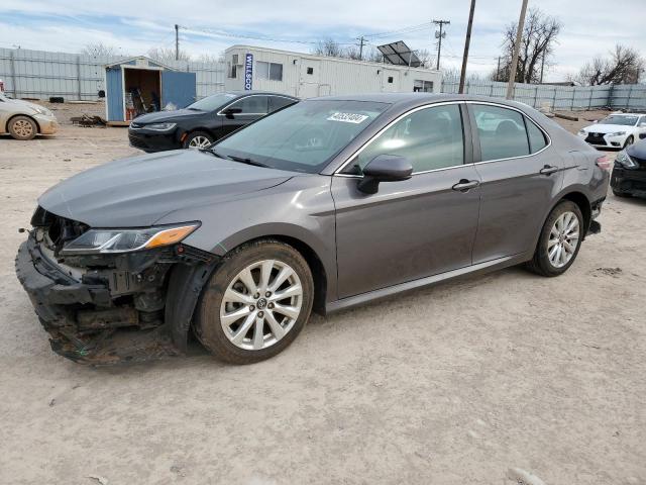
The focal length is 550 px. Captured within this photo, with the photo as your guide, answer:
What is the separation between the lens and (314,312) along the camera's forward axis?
3492mm

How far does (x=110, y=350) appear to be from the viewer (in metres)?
2.86

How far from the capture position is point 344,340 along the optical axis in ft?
11.6

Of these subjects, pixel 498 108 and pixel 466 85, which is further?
pixel 466 85

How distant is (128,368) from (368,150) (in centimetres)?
193

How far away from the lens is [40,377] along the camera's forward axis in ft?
9.68

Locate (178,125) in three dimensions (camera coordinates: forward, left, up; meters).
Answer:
(10.59, 2.79, 2.25)

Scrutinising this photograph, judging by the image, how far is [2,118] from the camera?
13.3m

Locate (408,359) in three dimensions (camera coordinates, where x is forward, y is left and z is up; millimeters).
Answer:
(3316, -515, -704)

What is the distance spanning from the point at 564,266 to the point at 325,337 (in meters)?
2.55

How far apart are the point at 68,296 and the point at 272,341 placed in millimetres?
1111

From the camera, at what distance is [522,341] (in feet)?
11.9

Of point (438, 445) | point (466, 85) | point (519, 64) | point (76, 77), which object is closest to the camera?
point (438, 445)

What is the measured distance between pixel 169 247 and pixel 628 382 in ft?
8.71

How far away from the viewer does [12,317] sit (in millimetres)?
3611

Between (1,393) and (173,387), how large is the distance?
0.85m

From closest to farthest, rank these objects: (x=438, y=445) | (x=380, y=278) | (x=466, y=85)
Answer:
(x=438, y=445)
(x=380, y=278)
(x=466, y=85)

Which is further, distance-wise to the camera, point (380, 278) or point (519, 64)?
point (519, 64)

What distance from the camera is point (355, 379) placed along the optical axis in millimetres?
3062

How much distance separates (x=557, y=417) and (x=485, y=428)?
0.41m

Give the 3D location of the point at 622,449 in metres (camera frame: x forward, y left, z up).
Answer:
(2.54, -1.38, -0.95)

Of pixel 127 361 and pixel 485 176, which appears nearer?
pixel 127 361

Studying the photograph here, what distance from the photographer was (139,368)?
3.08 m
